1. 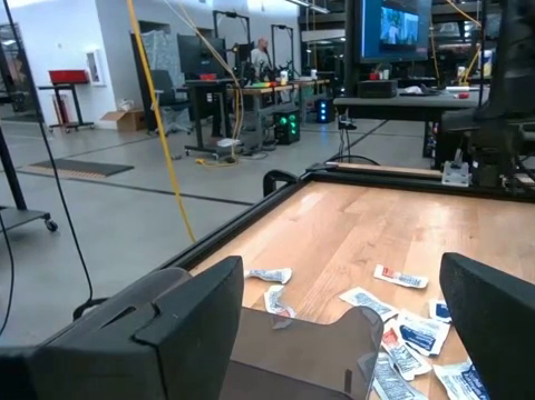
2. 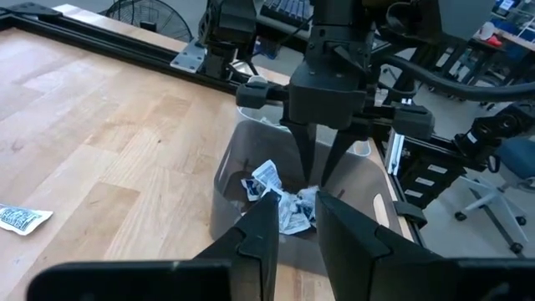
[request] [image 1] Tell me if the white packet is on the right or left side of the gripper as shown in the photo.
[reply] Right.
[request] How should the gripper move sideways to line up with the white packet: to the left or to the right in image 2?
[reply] Left.
